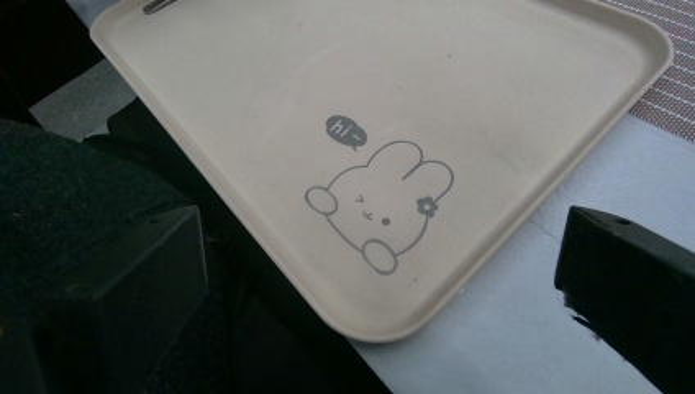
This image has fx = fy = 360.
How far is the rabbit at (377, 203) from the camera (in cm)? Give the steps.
Physical size ≈ 6.5 cm
Edges: (343, 238), (422, 159)
Size in pixels = √((422 - 343)² + (238 - 159)²) = 112 px
Depth = focal length · physical size / size in pixels = 360 · 6.5 / 112 = 20.9 cm
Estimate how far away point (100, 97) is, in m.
1.24
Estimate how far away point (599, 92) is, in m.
0.21
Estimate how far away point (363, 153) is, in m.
0.22
